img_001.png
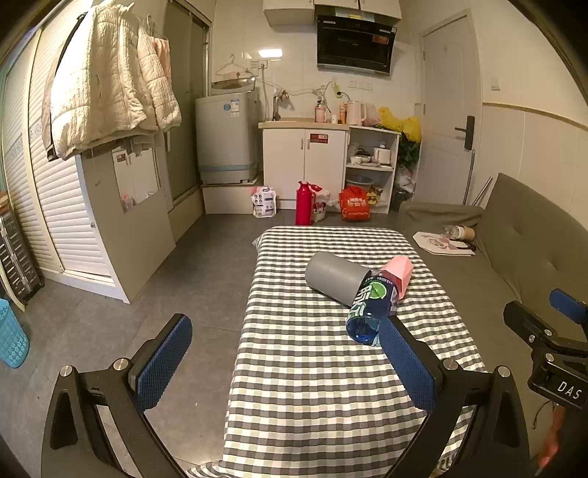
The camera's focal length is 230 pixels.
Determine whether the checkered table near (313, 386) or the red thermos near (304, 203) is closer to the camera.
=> the checkered table
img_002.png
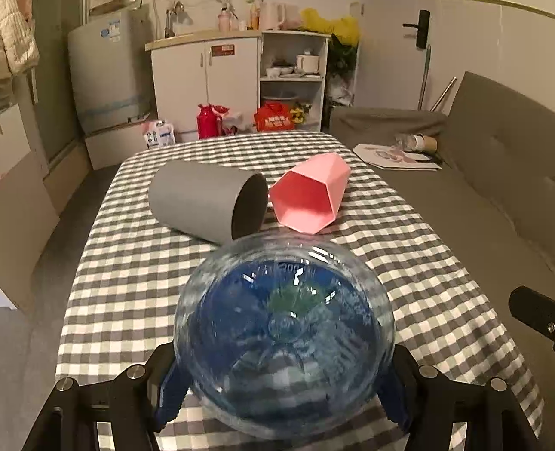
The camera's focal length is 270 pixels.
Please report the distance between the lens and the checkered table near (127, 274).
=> 21.6 centimetres
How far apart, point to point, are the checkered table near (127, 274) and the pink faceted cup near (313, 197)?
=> 19.5 centimetres
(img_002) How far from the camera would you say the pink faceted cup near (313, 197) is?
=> 26.0 centimetres
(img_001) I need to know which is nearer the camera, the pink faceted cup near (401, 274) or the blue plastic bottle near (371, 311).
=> the blue plastic bottle
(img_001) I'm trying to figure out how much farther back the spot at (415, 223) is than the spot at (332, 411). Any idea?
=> 81.7 centimetres
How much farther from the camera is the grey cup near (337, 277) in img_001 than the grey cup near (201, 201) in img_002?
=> 14.8 centimetres
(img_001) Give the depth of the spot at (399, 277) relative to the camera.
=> 34.7 centimetres
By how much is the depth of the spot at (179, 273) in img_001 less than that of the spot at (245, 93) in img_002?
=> 39.1 centimetres
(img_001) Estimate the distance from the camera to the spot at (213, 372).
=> 74.8 centimetres
